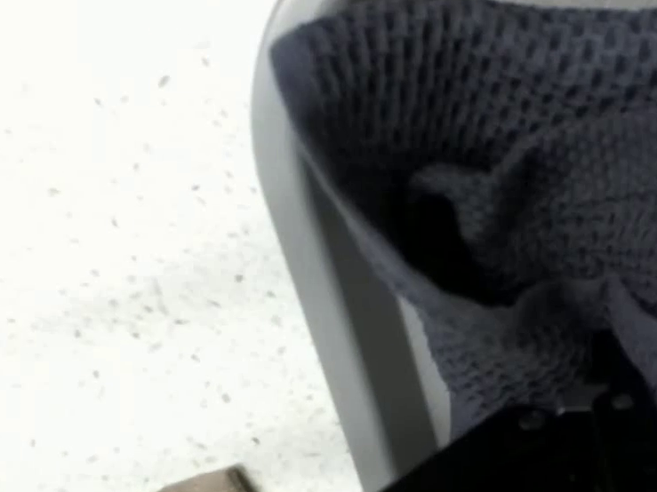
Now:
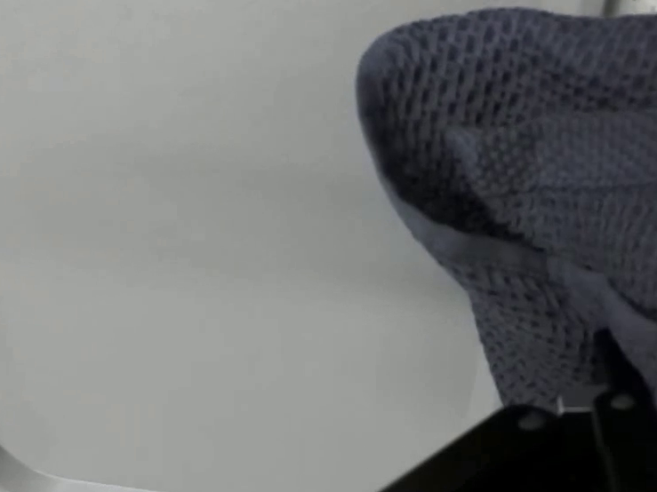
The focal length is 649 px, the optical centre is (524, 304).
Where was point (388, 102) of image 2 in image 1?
moved
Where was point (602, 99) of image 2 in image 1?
moved
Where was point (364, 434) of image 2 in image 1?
out of view
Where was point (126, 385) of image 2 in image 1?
out of view
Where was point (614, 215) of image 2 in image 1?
moved
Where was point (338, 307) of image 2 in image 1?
out of view
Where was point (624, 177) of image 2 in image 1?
moved
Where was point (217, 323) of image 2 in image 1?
out of view
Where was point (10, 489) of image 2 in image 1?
out of view
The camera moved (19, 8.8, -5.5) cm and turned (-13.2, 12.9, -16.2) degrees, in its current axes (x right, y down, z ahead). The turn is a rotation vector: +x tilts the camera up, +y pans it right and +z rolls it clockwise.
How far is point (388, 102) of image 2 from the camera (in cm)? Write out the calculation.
Match in image 1: it moved, so can't triangulate
Depth ≈ 15.6 cm
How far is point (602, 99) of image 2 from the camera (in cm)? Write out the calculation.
Match in image 1: it moved, so can't triangulate
Depth ≈ 15.4 cm
